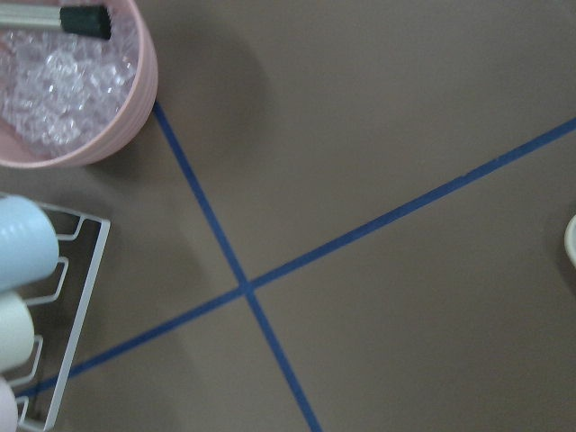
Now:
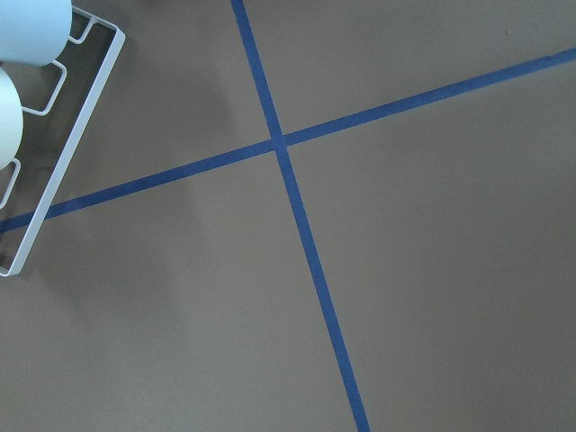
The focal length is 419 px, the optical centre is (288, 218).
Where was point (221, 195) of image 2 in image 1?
[206, 340]
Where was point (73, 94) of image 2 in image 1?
[77, 274]
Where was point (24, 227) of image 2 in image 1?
[52, 387]
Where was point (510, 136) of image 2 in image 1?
[442, 251]
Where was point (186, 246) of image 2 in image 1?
[183, 388]
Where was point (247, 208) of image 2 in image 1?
[228, 348]
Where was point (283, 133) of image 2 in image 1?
[249, 280]
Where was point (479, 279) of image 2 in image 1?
[439, 383]
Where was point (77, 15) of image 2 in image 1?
[71, 215]
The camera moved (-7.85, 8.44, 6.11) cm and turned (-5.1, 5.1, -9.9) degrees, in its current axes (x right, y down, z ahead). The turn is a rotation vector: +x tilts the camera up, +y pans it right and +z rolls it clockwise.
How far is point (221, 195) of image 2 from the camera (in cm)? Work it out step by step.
In image 1: (206, 340)
Lens distortion: small
Corrected for the turn = (206, 340) rotated by (5.1, -5.1, 9.9) degrees = (152, 284)
Parallax in y = 284 − 195 = 89 px
Pixels from centre = 284 − 218 = 66 px
Depth = (focal length × move down − pixels from centre × move ahead) ÷ parallax = (419 × 8.44 − 66 × 6.11) ÷ 89 = (3536.36 − 403.26) ÷ 89 = 3133.1 ÷ 89 = 35.2 cm
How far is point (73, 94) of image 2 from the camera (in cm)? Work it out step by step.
In image 1: (77, 274)
Lens distortion: small
Corrected for the turn = (77, 274) rotated by (5.1, -5.1, 9.9) degrees = (25, 196)
Parallax in y = 196 − 94 = 102 px
Pixels from centre = 196 − 218 = -22 px
Depth = (focal length × move down − pixels from centre × move ahead) ÷ parallax = (419 × 8.44 − (-22) × 6.11) ÷ 102 = (3536.36 − (-134.42)) ÷ 102 = 3670.78 ÷ 102 = 36.0 cm
